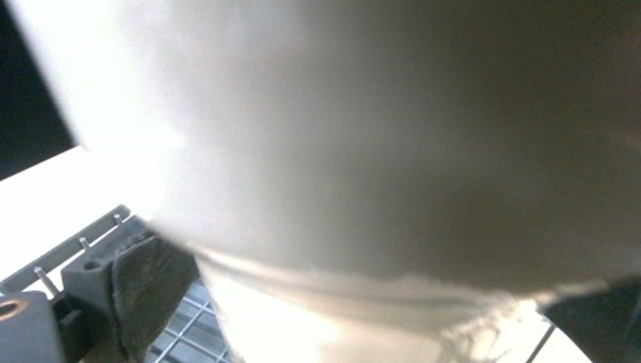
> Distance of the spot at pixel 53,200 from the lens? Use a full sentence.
Along the camera's viewing axis, the spot at pixel 53,200 is 14.2 in out.
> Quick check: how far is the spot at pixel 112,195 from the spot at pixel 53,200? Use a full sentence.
The 3D distance between the spot at pixel 112,195 and the spot at pixel 53,200 comes to 2.5 in.
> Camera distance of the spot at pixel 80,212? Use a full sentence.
The distance between the camera and the spot at pixel 80,212 comes out to 13.4 in.
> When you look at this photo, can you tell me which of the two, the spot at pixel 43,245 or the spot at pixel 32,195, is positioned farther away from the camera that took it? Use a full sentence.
Of the two, the spot at pixel 43,245 and the spot at pixel 32,195, the farther is the spot at pixel 32,195.
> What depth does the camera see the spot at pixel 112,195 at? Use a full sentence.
The spot at pixel 112,195 has a depth from the camera of 14.4 in.
